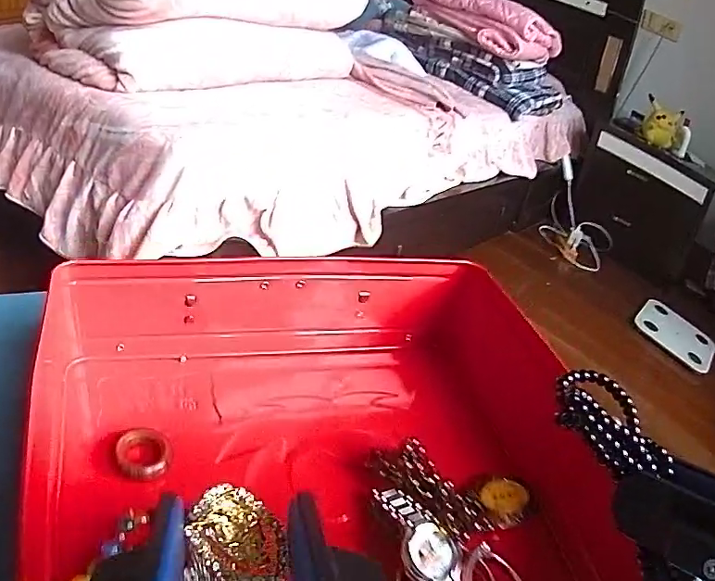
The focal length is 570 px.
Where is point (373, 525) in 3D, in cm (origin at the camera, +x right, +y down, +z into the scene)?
(1.1, 10.9, 25.2)

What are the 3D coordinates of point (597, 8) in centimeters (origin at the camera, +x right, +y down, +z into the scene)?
(105.8, -118.2, 203.5)

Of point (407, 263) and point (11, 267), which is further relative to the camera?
point (11, 267)

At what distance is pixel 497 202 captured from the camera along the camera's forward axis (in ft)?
5.651

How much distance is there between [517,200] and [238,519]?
1.854m

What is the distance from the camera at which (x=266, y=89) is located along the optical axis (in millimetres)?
1124

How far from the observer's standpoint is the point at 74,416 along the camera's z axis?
0.838 ft

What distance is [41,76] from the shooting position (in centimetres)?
102.0

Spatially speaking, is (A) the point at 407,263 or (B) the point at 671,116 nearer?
(A) the point at 407,263

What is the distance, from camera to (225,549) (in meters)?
0.111

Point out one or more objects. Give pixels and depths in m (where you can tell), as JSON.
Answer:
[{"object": "red plastic tray", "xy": [329, 305], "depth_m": 0.333}, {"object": "silver wristwatch", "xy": [429, 552], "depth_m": 0.230}, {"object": "amber pendant", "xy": [504, 497], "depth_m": 0.274}, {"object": "brownish ring", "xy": [141, 452]}]

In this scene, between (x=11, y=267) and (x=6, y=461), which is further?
(x=11, y=267)

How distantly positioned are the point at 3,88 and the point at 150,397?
47.61 inches

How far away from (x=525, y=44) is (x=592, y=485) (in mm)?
1566

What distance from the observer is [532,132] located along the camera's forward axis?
5.703 feet

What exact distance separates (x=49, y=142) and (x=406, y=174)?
2.463ft

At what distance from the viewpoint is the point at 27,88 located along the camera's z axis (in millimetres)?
1027

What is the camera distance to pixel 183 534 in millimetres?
107
